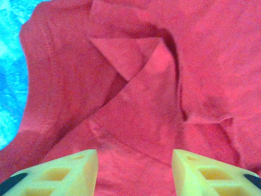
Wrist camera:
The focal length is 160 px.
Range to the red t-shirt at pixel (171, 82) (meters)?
Maybe 0.176 m.

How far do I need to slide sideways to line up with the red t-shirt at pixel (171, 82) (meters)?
Probably 0.040 m right.

